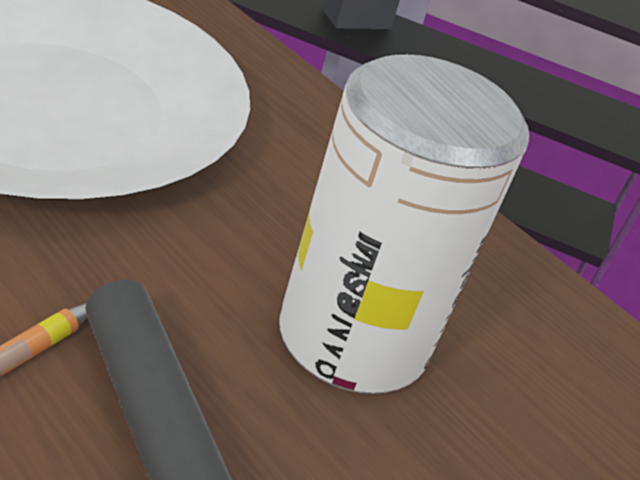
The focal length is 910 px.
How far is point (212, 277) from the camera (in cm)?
39.8
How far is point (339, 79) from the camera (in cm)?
166.1
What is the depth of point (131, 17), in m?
0.52
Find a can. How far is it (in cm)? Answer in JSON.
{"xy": [398, 219], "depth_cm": 30.6}
